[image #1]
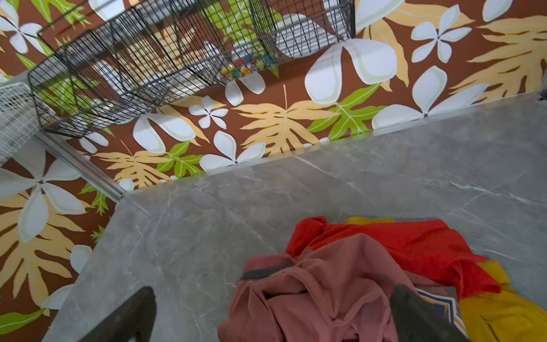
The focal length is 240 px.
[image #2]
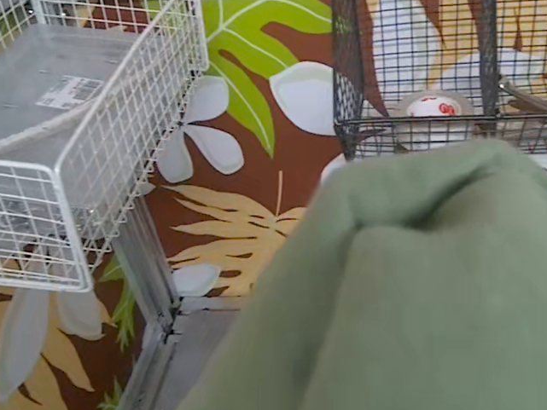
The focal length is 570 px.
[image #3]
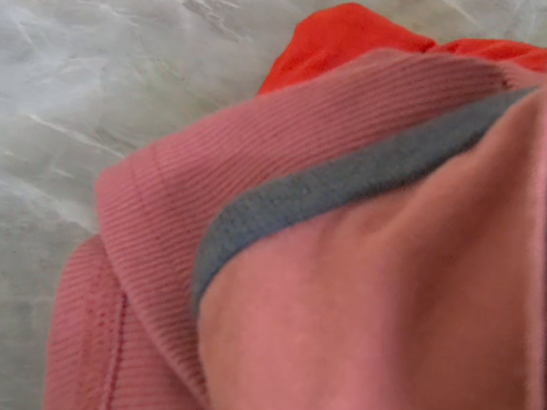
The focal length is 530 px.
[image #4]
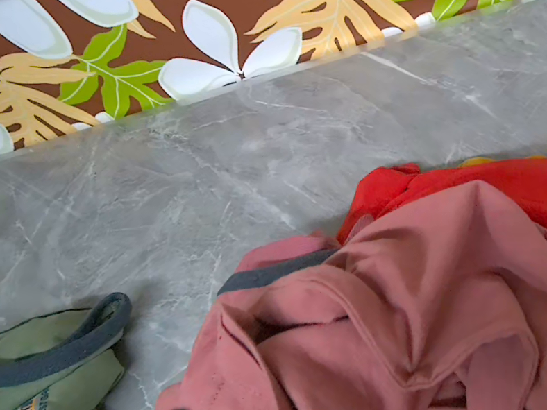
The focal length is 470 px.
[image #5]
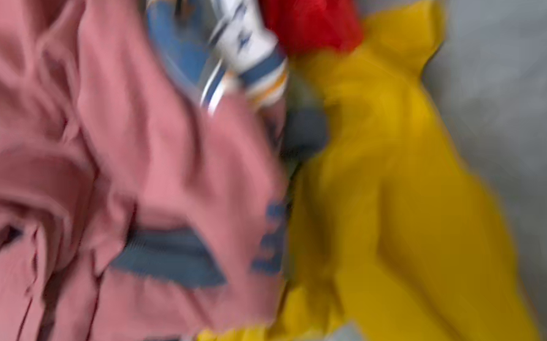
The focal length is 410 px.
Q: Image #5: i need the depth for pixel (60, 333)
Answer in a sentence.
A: Relative to the camera, pixel (60, 333) sits at a depth of 20.7 cm.
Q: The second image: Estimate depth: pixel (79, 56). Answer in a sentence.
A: Pixel (79, 56) sits 47.0 cm from the camera.
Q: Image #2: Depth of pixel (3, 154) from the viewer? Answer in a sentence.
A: Pixel (3, 154) is at a depth of 37.0 cm.
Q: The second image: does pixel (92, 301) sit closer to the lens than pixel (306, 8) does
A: no
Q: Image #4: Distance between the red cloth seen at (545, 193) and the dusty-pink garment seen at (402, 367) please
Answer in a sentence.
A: The red cloth seen at (545, 193) and the dusty-pink garment seen at (402, 367) sit about 16.9 cm from each other.
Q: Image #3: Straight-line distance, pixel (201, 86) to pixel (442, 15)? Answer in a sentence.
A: The distance separating pixel (201, 86) and pixel (442, 15) is roughly 14.1 cm.
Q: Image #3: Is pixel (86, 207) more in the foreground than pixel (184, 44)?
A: yes
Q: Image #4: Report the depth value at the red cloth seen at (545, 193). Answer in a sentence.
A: The distance between the lens and the red cloth seen at (545, 193) is 28.2 cm.
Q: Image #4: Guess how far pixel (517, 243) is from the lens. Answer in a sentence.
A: The distance between the lens and pixel (517, 243) is 20.5 cm.
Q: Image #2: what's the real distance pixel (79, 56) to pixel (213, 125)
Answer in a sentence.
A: The Euclidean distance from pixel (79, 56) to pixel (213, 125) measures 18.5 cm.
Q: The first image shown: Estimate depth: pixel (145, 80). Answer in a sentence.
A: From the lens, pixel (145, 80) is about 53.1 cm away.
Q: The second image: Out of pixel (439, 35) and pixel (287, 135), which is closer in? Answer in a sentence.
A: For pixel (439, 35) versus pixel (287, 135), closer to the camera is pixel (439, 35).
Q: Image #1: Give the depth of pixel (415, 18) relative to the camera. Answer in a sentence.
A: Pixel (415, 18) is at a depth of 41.5 cm.
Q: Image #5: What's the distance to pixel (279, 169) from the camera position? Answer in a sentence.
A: Along the camera's viewing axis, pixel (279, 169) is 15.4 cm out.
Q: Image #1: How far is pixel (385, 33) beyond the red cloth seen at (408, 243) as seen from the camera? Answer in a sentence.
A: Pixel (385, 33) sits deeper in the scene than the red cloth seen at (408, 243), by 9.9 cm.
